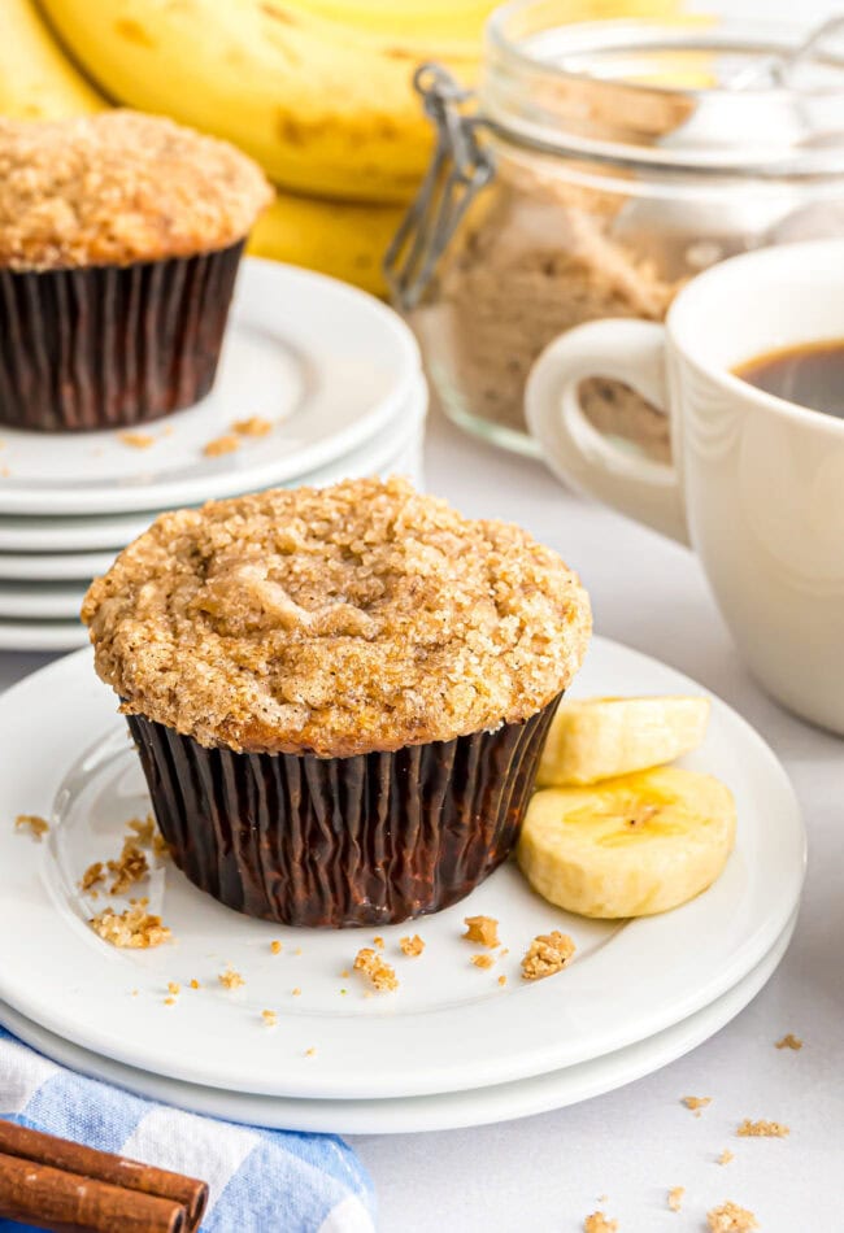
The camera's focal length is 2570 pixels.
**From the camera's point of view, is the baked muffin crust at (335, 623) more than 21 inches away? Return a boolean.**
false

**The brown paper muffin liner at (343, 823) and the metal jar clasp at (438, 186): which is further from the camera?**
metal jar clasp

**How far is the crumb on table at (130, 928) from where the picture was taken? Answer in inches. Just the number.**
14.7

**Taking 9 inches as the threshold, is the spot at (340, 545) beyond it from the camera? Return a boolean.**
true

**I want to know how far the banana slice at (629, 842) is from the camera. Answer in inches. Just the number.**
14.9

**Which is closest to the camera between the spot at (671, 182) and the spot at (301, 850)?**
spot at (301, 850)

